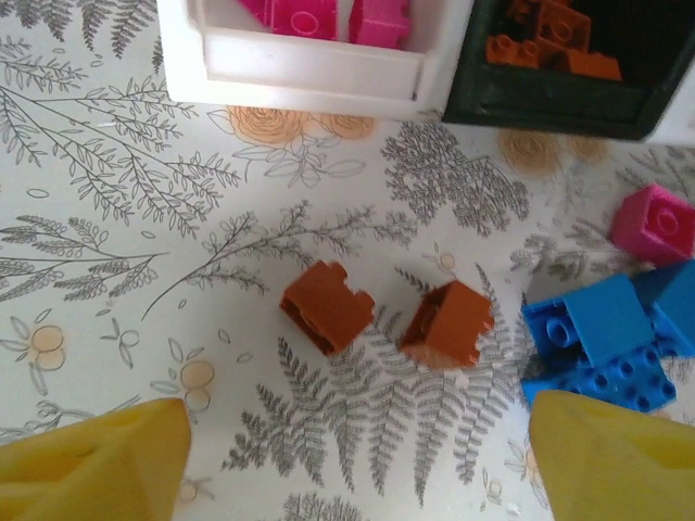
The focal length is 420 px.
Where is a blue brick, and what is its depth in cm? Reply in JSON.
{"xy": [597, 322], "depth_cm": 18.3}
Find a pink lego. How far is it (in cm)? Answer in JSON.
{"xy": [655, 221], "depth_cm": 22.0}
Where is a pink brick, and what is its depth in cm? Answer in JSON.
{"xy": [310, 18], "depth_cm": 20.1}
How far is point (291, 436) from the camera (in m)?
0.172
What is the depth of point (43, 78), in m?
0.189
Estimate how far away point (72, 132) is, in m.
0.185
